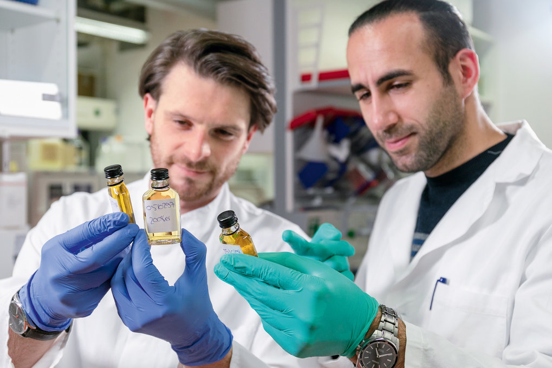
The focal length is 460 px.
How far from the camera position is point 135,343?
1.09 metres

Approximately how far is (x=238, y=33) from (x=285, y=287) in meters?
2.87

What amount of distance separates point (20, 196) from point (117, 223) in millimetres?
1669

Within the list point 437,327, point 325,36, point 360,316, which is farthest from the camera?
point 325,36

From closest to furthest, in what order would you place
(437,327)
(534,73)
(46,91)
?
(437,327)
(46,91)
(534,73)

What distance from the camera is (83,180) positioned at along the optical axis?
3.00m

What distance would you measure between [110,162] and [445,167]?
3.81 meters

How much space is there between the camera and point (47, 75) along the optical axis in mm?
2197

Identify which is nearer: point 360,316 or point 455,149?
point 360,316

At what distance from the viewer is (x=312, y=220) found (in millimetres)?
2369

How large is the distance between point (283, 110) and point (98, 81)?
3.88 meters

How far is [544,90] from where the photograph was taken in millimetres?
3381

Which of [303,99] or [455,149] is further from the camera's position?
[303,99]

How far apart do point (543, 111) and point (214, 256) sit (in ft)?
10.1

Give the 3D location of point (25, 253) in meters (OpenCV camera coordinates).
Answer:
(-0.64, 0.18, 1.17)

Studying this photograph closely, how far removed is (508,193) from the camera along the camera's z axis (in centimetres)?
114

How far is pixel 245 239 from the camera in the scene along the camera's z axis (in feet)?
2.92

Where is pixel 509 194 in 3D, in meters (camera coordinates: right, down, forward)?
(0.58, 0.03, 1.13)

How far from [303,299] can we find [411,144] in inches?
24.5

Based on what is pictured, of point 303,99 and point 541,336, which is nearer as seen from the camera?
point 541,336

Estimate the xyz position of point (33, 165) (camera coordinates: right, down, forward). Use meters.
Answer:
(-1.86, -0.15, 3.51)

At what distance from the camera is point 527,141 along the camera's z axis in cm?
119

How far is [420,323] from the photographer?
1159 millimetres
